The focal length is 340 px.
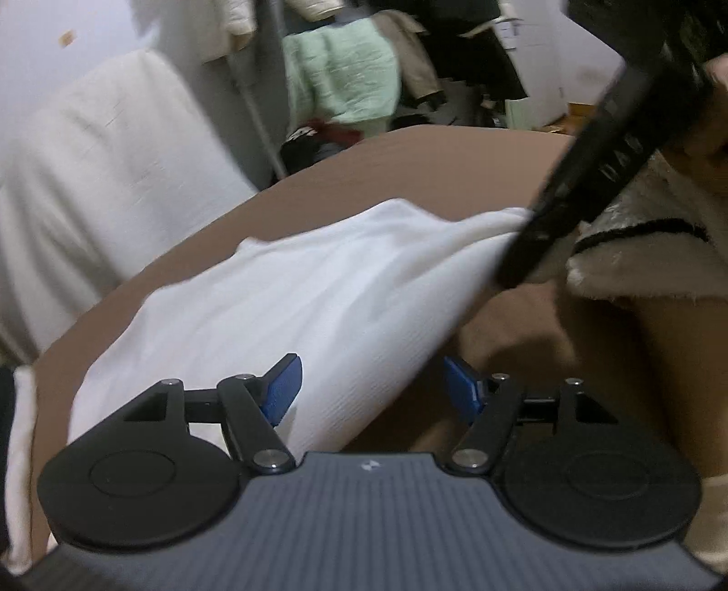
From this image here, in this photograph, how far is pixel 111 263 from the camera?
73.2 cm

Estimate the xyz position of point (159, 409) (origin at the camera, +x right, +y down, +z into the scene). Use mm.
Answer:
(-62, 35, 83)

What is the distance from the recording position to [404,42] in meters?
1.204

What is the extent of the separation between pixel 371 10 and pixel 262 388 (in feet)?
5.671

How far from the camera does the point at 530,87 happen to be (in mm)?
2195

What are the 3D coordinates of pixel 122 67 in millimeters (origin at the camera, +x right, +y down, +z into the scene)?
(-757, -697, 663)

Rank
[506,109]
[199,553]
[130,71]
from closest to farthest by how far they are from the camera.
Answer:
[199,553] → [130,71] → [506,109]

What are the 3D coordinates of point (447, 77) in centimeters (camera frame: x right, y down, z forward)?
(41.1, -110.2, 146.0)

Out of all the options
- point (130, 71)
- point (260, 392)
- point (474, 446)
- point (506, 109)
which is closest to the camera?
point (474, 446)

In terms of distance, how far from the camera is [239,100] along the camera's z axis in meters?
1.040

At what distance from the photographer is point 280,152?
45.56 inches

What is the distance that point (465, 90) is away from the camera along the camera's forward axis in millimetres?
1661

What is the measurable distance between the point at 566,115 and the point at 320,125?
2650 millimetres

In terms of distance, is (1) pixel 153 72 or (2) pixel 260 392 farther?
(1) pixel 153 72

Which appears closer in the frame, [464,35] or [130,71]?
[130,71]

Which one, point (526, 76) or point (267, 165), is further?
point (526, 76)

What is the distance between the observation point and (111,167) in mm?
709

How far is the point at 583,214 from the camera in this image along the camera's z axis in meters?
0.141

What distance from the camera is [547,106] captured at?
2369 millimetres

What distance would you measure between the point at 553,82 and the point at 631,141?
336.5 cm

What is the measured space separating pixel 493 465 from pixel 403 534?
27 millimetres

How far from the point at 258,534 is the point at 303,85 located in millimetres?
1374

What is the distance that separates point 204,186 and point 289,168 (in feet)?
1.301
